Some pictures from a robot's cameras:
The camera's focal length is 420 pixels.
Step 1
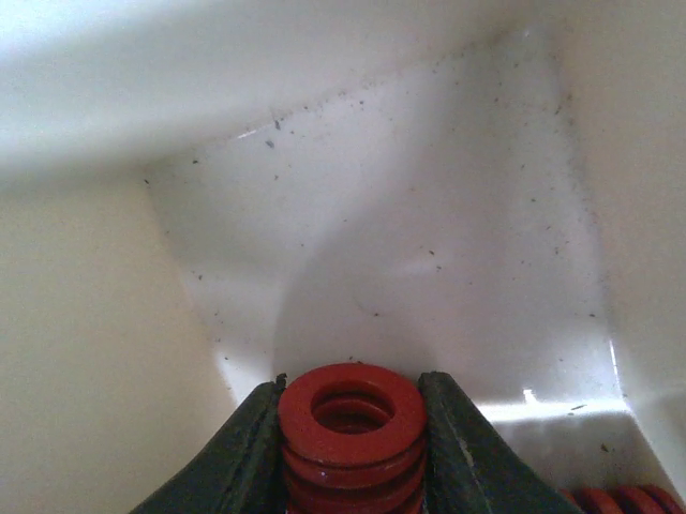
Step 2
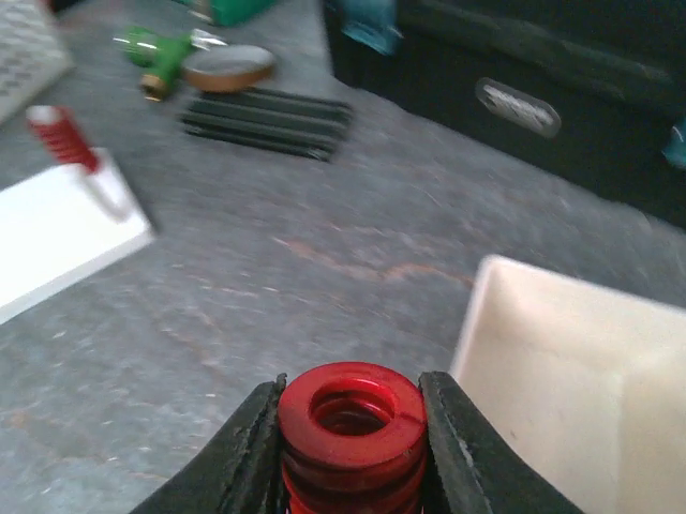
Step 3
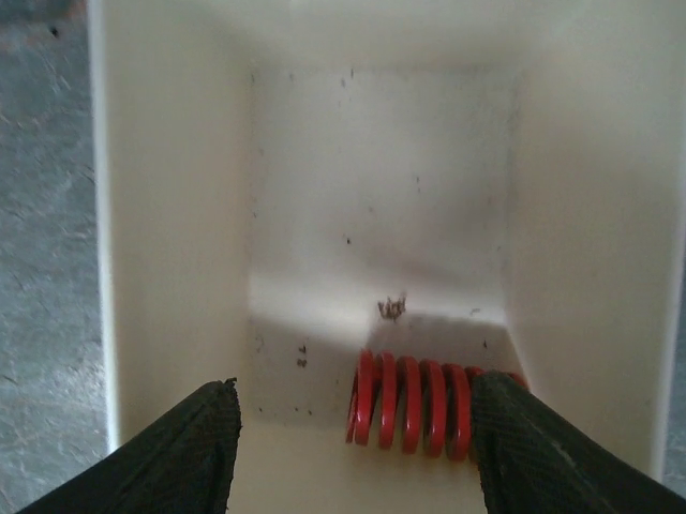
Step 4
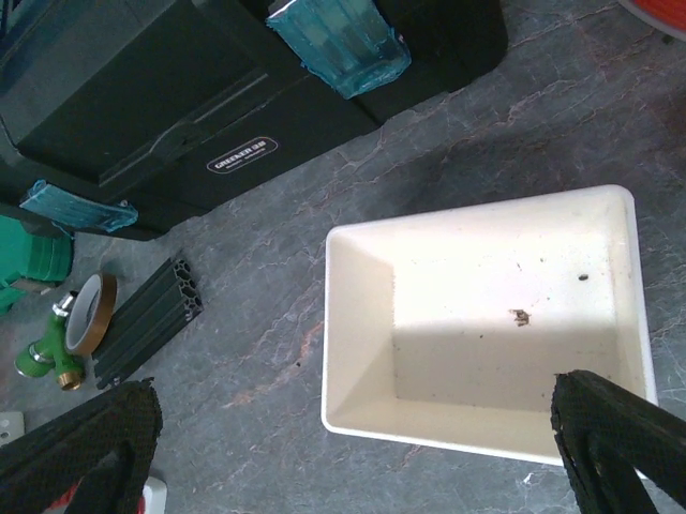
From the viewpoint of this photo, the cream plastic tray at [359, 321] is 9.6 inches away.
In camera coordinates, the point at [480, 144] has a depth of 10.6 inches.
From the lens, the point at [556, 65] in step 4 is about 9.9 inches away.
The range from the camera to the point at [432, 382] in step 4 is 10.0 inches.
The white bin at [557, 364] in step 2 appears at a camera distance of 9.7 inches.
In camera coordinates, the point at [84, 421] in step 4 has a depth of 2.8 inches.
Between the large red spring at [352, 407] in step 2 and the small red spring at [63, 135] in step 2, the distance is 13.5 inches.
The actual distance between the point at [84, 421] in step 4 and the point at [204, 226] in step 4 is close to 13.6 inches.
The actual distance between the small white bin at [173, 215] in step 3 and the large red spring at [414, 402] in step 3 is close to 3.4 inches.
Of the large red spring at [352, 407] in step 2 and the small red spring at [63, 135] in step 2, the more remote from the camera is the small red spring.
